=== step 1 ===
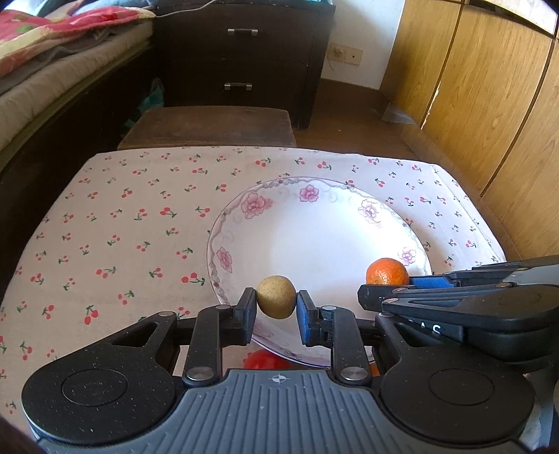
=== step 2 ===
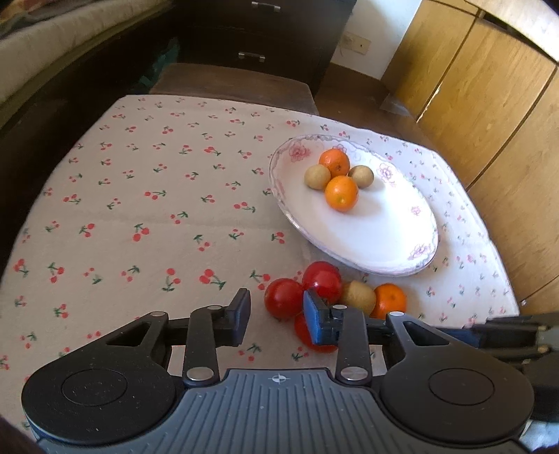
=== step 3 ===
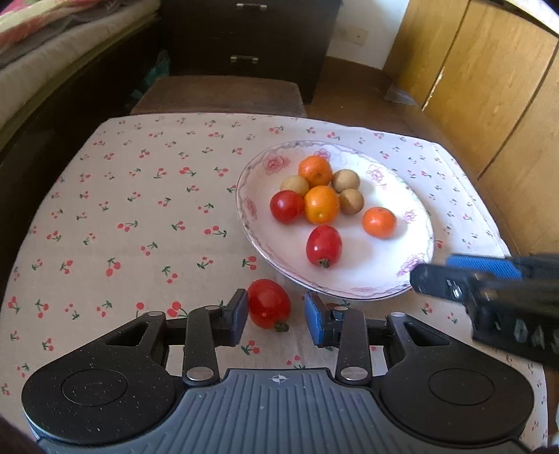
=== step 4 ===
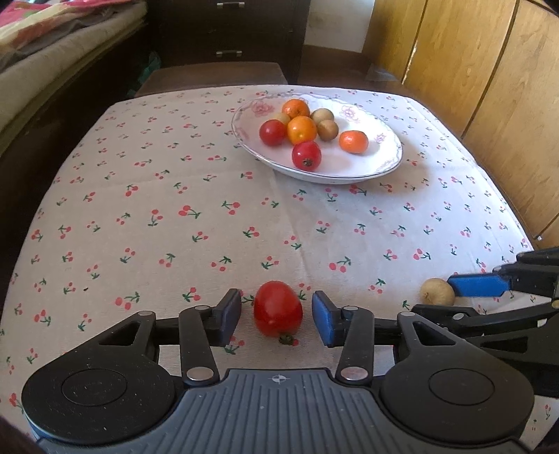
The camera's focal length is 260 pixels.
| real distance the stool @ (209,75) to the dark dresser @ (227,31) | 50.0 centimeters |
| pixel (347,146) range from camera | 26.3 centimeters |
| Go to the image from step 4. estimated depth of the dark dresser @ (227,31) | 69.6 centimeters |
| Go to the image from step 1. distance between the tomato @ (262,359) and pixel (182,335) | 6.8 centimeters |
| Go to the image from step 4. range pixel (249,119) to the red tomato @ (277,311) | 22.4 centimeters |
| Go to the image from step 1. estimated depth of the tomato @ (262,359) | 14.3 centimeters |
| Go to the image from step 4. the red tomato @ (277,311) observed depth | 13.6 centimeters |
